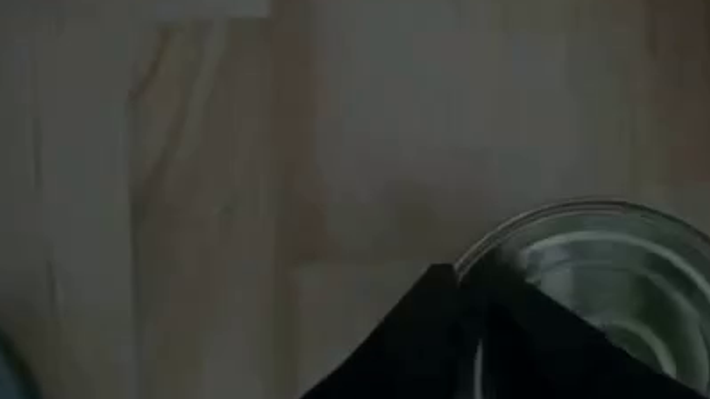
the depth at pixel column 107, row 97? ~18.8 cm.
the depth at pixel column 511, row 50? ~17.4 cm.
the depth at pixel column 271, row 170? ~18.1 cm.
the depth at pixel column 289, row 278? ~17.9 cm.
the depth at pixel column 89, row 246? ~18.7 cm.
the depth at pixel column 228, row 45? ~18.5 cm.
